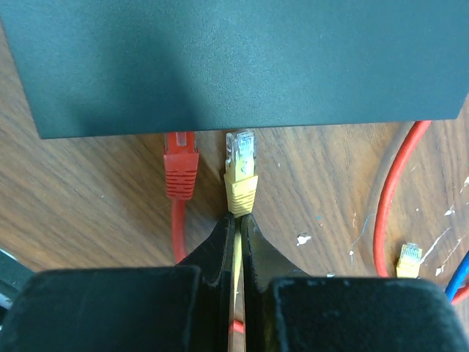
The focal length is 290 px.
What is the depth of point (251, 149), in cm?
12.0
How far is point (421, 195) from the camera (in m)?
0.18
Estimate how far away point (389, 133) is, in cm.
14.8
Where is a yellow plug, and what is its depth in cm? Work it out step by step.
Pixel: (407, 268)
Endpoints: (398, 259), (419, 262)
Size in the image = √((419 − 398)² + (262 − 259)²) = 21 px
Real size ≈ 1.4 cm
Depth = focal length × real size / size in the image = 290 × 1.4 / 21 = 19.3 cm
